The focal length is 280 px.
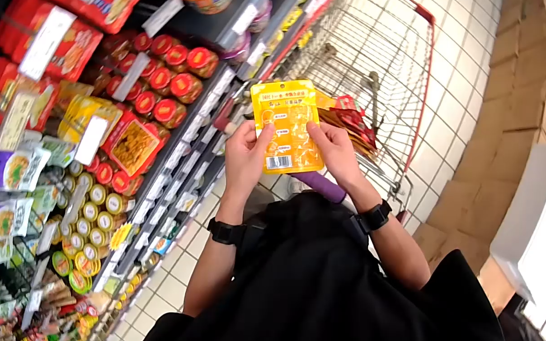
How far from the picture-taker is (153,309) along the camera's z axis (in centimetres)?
168.9

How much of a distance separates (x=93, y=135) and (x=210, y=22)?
0.46 m

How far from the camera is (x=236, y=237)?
47.0 centimetres

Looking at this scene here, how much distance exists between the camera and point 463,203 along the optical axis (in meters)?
1.41

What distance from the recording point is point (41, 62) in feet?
0.83

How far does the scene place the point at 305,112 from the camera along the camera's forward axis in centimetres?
48.6

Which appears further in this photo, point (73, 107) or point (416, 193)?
point (416, 193)

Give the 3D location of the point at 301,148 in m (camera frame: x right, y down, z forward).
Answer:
(0.051, -0.038, 0.489)

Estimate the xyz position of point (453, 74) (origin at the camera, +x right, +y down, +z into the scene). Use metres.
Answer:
(1.350, -0.691, 1.635)

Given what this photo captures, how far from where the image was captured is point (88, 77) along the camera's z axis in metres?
0.67

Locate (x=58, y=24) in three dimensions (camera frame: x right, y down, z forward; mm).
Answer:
(-262, -201, 247)

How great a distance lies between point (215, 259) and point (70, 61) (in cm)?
46.7

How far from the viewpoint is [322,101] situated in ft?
3.54

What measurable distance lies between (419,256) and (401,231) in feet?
0.20

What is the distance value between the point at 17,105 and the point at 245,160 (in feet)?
1.22

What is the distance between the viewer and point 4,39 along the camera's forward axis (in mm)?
285

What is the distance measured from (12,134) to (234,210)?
15.16 inches

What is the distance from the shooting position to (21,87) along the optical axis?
0.34 m

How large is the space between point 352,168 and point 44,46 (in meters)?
0.51
